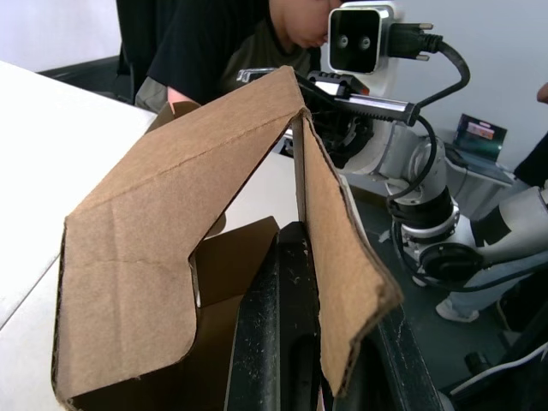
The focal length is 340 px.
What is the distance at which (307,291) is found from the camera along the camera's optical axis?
0.214 feet

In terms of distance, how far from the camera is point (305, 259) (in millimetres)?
74

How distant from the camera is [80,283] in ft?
0.24

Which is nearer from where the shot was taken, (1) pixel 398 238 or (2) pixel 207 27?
(1) pixel 398 238

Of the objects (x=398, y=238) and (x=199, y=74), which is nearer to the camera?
(x=398, y=238)

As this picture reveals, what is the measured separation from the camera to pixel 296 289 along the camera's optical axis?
0.07 metres

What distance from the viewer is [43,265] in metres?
0.31

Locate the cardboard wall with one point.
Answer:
(342, 256)

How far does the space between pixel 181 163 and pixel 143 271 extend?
0.081ft

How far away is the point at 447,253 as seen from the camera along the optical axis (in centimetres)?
36.7

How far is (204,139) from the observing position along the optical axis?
0.08m

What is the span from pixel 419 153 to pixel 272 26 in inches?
30.94

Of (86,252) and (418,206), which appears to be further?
(418,206)

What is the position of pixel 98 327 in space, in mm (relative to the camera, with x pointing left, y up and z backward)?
(37, -26, -69)

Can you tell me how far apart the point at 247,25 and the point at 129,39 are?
33.7 cm

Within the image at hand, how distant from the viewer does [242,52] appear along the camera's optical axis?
0.88m

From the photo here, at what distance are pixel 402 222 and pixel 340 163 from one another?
0.15 m

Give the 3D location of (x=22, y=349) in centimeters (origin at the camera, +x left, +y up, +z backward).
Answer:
(19.4, -11.3, -25.3)
